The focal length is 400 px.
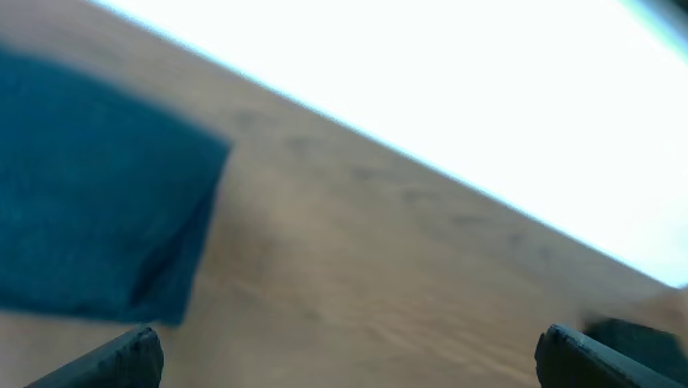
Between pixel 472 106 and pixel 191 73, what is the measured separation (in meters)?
0.433

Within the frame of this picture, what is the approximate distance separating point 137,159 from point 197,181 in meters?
0.065

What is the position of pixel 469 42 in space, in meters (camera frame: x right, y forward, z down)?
(0.174, 0.556, -0.210)

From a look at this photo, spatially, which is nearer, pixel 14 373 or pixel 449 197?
pixel 14 373

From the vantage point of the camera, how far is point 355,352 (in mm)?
482

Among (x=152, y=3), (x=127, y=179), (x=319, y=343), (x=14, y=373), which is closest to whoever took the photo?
(x=14, y=373)

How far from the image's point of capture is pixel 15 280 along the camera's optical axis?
324 mm

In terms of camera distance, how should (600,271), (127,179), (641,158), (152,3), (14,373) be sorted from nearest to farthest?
(14,373), (127,179), (152,3), (641,158), (600,271)

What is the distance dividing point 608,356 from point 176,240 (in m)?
0.416

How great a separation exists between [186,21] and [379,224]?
411 millimetres

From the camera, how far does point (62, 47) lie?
1.718 feet

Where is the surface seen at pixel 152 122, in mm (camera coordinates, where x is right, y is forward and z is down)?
(-221, 465, -82)

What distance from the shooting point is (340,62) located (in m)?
0.602

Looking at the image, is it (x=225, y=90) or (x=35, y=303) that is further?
(x=225, y=90)

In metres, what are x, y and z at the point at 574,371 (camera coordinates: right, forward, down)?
(0.047, 0.078, 0.036)

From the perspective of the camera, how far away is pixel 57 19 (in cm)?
54.4

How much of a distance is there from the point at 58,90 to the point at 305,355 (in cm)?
39.2

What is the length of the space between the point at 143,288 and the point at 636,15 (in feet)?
2.187

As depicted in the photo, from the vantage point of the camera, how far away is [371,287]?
547 mm

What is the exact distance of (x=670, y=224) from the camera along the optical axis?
77.6 cm

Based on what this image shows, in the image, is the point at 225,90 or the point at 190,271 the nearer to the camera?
the point at 190,271

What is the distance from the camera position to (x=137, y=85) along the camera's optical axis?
546mm

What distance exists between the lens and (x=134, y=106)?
465 millimetres
